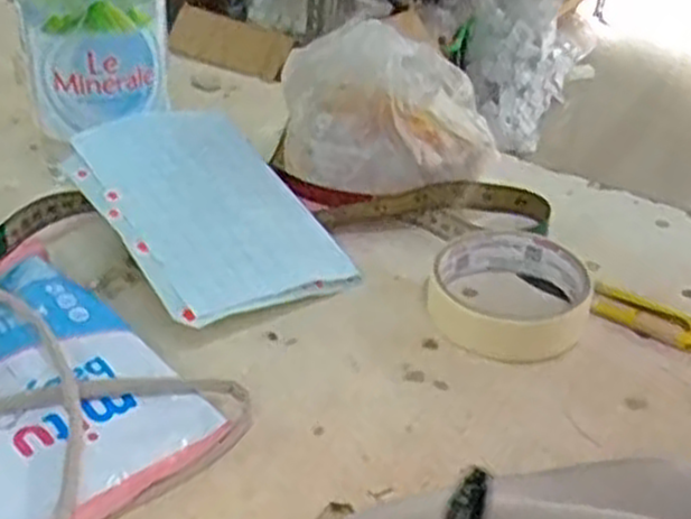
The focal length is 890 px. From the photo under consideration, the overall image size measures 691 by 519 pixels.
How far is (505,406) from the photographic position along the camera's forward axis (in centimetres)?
41.9

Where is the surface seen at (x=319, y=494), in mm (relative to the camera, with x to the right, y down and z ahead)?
(-11, 98, 375)

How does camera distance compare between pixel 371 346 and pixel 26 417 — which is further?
pixel 371 346

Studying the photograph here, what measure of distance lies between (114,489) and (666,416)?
253mm

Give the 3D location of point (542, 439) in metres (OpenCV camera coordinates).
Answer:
(0.089, 0.082, 0.405)

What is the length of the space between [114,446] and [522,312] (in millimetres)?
234

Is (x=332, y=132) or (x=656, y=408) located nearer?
(x=656, y=408)

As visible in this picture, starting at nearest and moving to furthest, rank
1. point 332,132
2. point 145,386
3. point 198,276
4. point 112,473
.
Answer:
point 112,473
point 145,386
point 198,276
point 332,132

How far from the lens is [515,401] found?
16.60 inches

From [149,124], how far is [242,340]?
6.33 inches

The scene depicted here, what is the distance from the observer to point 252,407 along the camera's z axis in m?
0.41

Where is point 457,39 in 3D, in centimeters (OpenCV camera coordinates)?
(27.1, -53.2, 213.8)

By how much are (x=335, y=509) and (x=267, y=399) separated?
68 mm

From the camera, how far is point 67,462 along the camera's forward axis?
0.36 m

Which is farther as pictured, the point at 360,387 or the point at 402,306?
the point at 402,306

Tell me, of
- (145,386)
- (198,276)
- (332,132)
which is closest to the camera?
(145,386)

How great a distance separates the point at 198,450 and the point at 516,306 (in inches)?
7.92

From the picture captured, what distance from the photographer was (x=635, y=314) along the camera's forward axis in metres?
0.48

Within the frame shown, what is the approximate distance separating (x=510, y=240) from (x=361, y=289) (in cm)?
9.0

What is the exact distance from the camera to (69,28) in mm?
494

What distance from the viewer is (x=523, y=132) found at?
2.20 m

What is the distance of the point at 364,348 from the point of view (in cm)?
45.0

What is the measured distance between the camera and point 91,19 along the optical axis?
0.49 m
